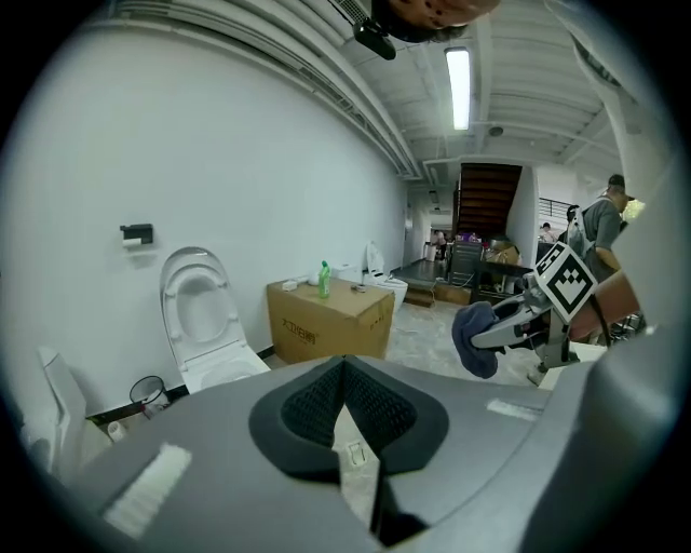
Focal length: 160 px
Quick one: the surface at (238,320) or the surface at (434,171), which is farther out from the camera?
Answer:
the surface at (434,171)
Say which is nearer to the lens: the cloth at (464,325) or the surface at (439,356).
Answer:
the cloth at (464,325)
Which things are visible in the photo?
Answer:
In view are toilets, a cardboard box, a green bottle, a toilet paper holder, a dark blue cloth held by a gripper, a black-and-white marker, a staircase, a ceiling light and several people.
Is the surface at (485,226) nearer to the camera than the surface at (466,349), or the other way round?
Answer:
the surface at (466,349)
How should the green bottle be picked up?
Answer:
Grasp it gently around the body and keep it upright while lifting.
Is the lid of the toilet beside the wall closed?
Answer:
No, the lid is raised.
